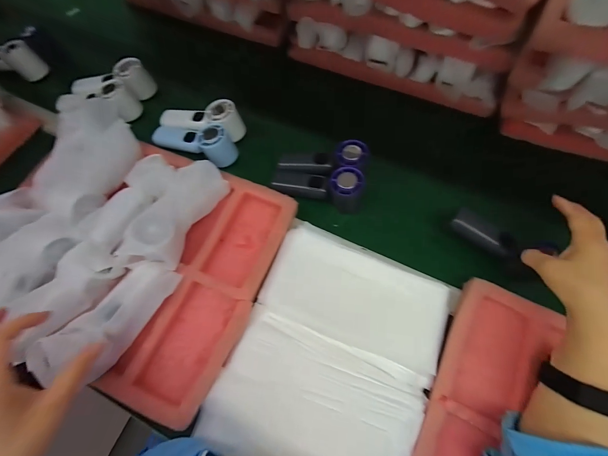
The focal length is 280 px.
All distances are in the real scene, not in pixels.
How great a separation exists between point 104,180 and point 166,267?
0.175 metres

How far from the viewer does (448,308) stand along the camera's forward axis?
0.392 m

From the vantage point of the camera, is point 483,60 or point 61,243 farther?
point 483,60

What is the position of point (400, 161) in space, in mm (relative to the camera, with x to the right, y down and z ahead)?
(264, -182, 768)

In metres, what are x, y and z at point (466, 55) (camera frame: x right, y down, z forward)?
(0.284, -0.302, 0.490)

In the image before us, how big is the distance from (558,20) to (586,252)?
312mm

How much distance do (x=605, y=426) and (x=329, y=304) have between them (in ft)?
1.005

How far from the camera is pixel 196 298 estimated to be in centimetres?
39.3

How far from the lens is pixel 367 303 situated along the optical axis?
42.9 cm

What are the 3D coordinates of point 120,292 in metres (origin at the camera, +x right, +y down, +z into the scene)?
(-0.240, 0.084, 0.368)

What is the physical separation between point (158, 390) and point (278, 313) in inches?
6.86

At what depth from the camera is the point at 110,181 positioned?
0.432m

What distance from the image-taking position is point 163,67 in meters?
0.886

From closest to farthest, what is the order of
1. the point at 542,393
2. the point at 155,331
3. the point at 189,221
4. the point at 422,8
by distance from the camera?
the point at 542,393
the point at 155,331
the point at 189,221
the point at 422,8

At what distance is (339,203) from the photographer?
1.529ft

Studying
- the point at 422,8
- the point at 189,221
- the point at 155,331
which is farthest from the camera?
the point at 422,8

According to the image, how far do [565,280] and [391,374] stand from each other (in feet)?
0.735

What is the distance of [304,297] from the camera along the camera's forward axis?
1.397ft

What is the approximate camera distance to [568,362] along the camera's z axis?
0.974 feet

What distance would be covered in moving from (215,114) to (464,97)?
46.0 cm

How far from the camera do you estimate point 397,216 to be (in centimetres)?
55.0

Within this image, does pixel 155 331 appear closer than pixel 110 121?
Yes
